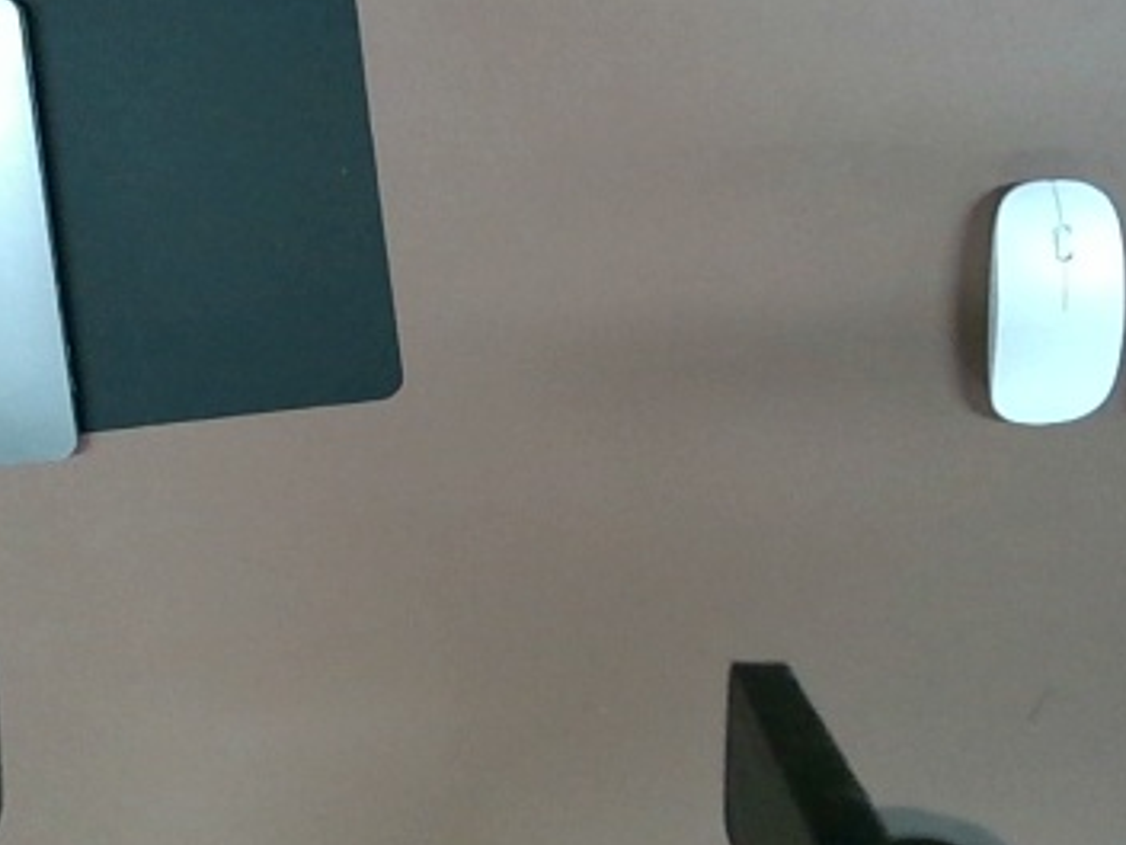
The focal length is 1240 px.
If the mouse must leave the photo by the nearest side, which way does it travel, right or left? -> right
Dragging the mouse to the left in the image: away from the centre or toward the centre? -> toward the centre
